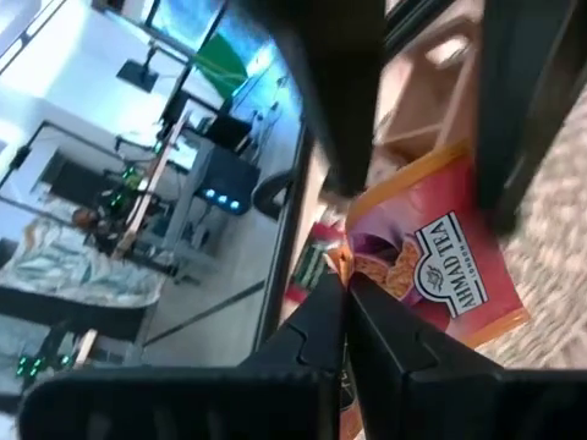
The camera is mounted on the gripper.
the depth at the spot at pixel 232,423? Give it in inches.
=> 1.4 in
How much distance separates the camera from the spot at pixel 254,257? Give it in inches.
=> 116.5 in
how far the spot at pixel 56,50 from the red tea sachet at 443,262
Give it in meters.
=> 4.626 m
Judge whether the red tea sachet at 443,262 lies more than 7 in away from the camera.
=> No
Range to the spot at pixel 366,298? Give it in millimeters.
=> 86 mm
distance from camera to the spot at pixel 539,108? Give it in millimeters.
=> 77 mm
